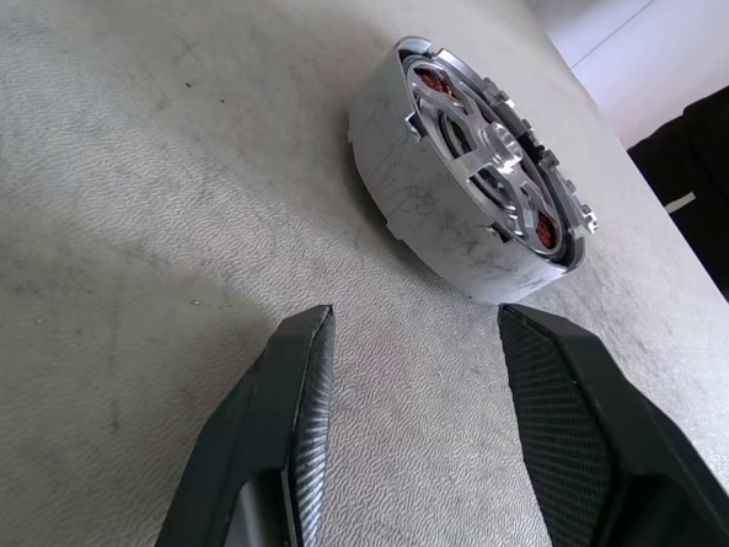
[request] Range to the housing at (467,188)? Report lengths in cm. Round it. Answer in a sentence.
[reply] The housing at (467,188) sits about 14 centimeters away.
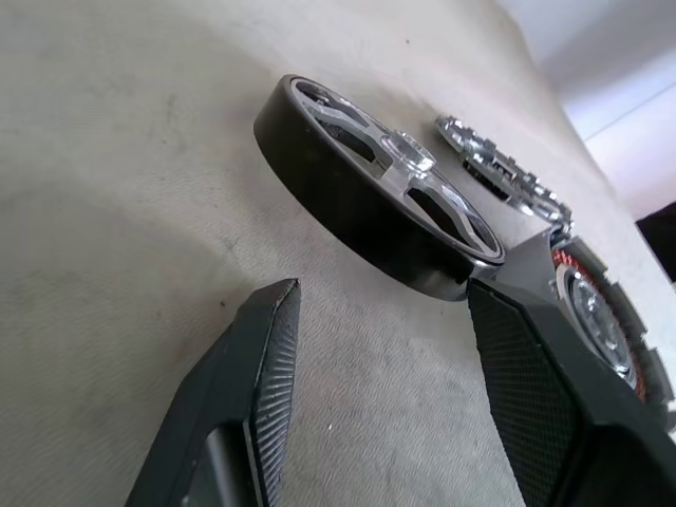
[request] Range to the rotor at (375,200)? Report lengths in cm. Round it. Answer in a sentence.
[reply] The rotor at (375,200) sits about 10 centimeters away.
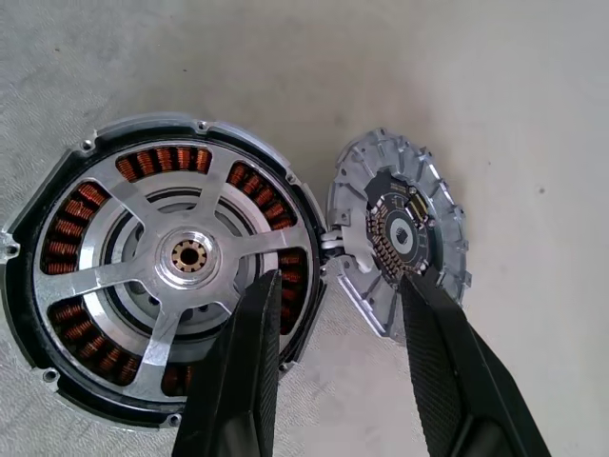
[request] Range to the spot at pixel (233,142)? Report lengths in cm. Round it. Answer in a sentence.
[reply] The spot at pixel (233,142) sits about 13 centimeters away.
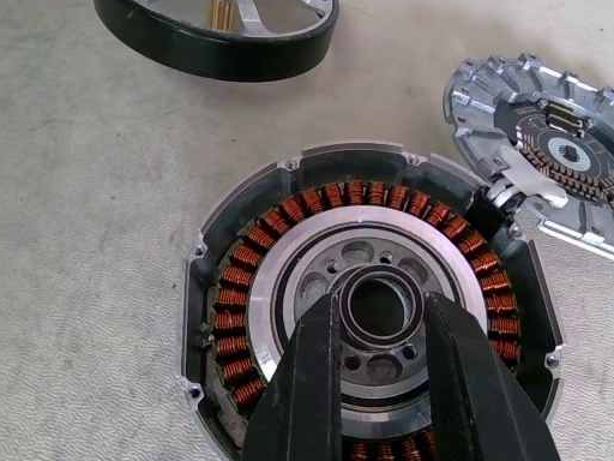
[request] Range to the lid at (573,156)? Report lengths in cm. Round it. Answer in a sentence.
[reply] The lid at (573,156) sits about 15 centimeters away.
